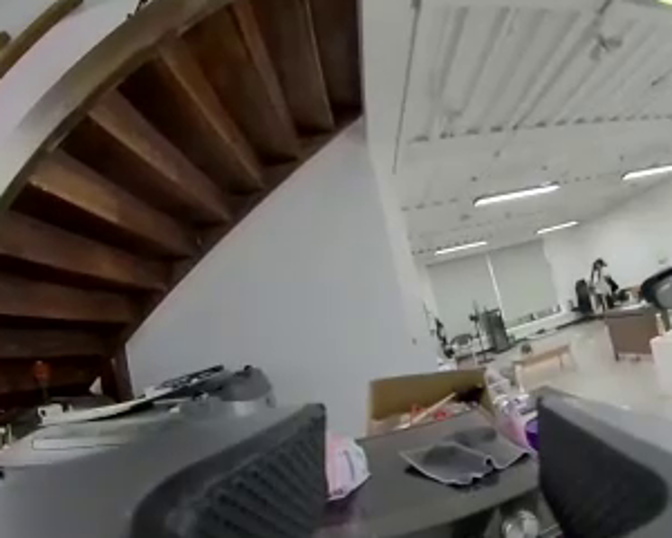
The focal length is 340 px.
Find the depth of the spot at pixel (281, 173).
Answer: 6.6 feet
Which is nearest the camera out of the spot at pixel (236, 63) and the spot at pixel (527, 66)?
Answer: the spot at pixel (236, 63)
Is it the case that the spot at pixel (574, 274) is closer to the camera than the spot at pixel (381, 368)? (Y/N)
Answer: N
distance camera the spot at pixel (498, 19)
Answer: 4.5 feet
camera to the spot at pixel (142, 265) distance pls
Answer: 5.7 feet
